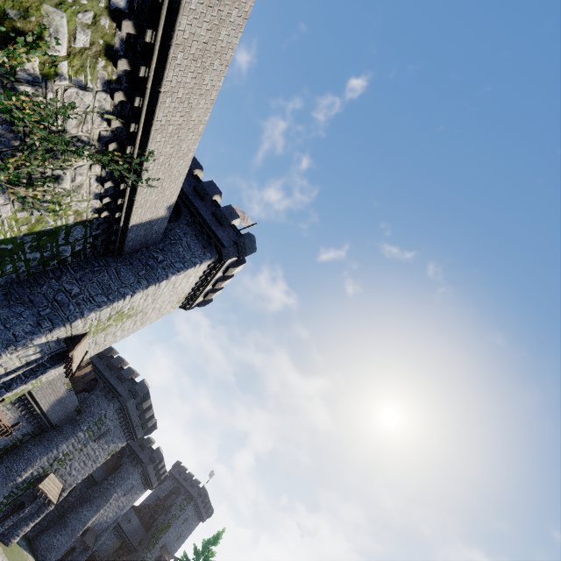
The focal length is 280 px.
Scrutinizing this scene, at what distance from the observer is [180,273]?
1856cm

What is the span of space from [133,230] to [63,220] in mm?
3461

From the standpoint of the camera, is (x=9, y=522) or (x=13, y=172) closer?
(x=13, y=172)

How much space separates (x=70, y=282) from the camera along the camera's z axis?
1472 cm

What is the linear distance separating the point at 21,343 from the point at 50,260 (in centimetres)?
399

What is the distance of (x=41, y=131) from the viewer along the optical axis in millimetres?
7996

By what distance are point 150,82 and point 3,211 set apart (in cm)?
692

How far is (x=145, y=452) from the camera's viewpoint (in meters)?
47.0

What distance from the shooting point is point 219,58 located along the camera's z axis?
962 cm

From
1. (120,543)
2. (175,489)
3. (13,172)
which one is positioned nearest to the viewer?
(13,172)

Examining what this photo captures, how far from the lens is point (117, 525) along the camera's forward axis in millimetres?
50375

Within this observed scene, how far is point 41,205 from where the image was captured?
33.9 ft

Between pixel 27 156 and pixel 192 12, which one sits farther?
pixel 27 156

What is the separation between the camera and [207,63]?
9.48 meters

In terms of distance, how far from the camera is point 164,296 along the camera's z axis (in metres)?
20.6

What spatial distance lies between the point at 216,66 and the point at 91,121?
15.0 feet

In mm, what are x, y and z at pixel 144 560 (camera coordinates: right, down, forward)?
(-27425, 56349, 56438)

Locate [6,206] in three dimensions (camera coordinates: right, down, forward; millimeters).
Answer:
(-9575, -2589, 9805)

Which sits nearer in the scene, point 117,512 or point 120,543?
point 117,512

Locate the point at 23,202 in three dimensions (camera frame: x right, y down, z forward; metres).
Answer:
(-8.90, -2.68, 9.70)

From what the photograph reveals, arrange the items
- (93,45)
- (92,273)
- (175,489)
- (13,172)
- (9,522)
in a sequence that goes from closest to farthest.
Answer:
(93,45), (13,172), (92,273), (9,522), (175,489)

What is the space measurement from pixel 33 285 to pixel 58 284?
948mm

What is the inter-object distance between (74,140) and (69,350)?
11.3 meters
